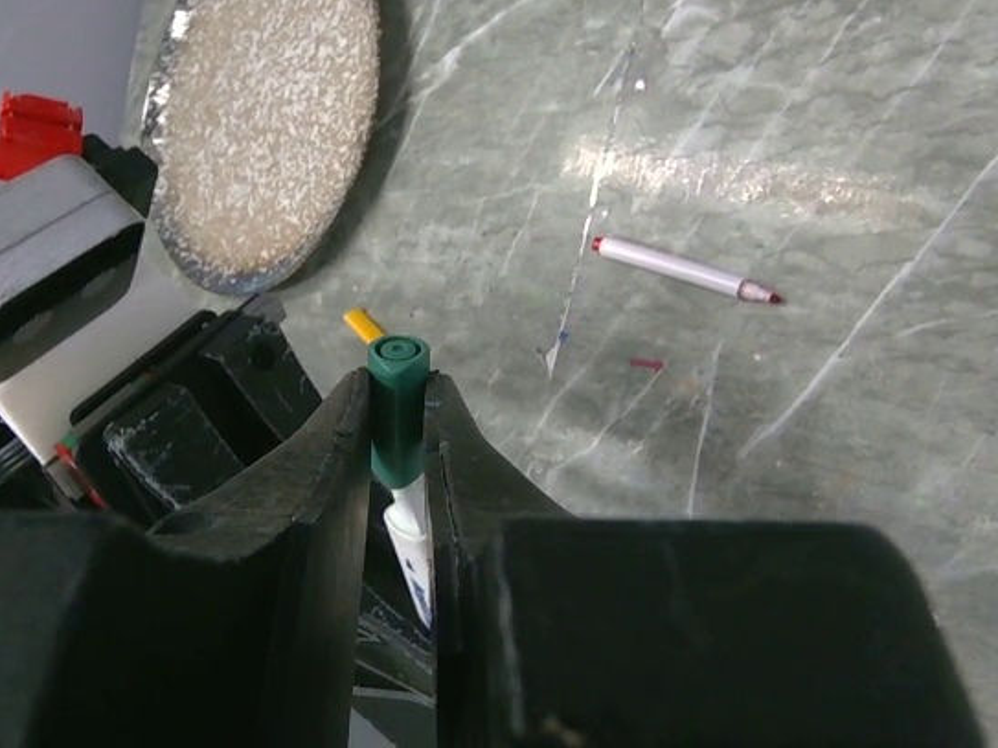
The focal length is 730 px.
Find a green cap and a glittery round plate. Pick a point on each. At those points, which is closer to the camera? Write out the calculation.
Green cap: pixel (399, 361), depth ≈ 14.2 cm
Glittery round plate: pixel (260, 103), depth ≈ 51.9 cm
Depths: 14.2 < 51.9
Closer to the camera: green cap
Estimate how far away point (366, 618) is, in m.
0.185
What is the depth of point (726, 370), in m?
0.307
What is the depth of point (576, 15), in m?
0.364
